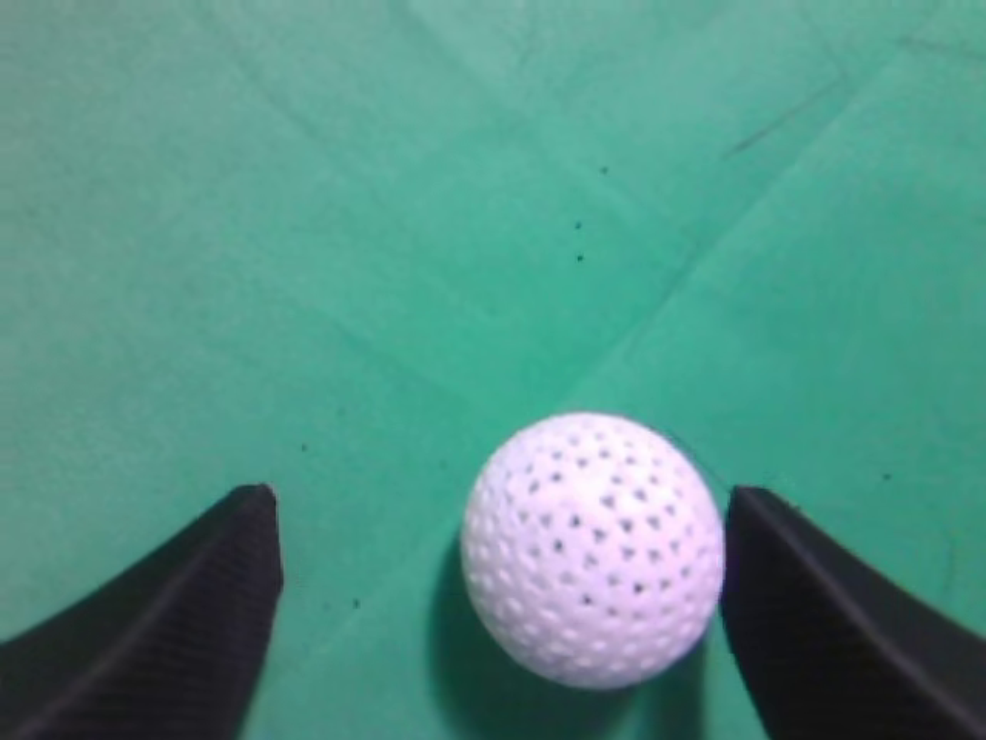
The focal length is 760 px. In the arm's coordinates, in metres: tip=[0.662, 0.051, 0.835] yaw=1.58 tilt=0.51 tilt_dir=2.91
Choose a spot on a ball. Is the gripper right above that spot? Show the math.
Ball: pixel (595, 549)
Going straight down, the gripper lands at: (507, 544)
Offset right in the picture: about 0.009 m
Offset up in the picture: about 0.003 m
Picture right, in the arm's axes = (cos(yaw), sin(yaw)) = (cos(1.58), sin(1.58)) = (-0.009, 1.000)
Picture up, in the arm's axes = (-sin(yaw), cos(yaw)) = (-1.000, -0.009)
Move = offset right * picture right + offset up * picture up = 0.009 * (-0.009, 1.000) + 0.003 * (-1.000, -0.009) = (-0.003, 0.009) m
Target = tip + move = (0.662, 0.051) + (-0.003, 0.009) = (0.659, 0.060) m
Distance to move = sqrt((-0.003)^2 + 0.009^2) = 0.009 m
Lined up (within 0.02 m)? 0.009 < 0.02, so yes
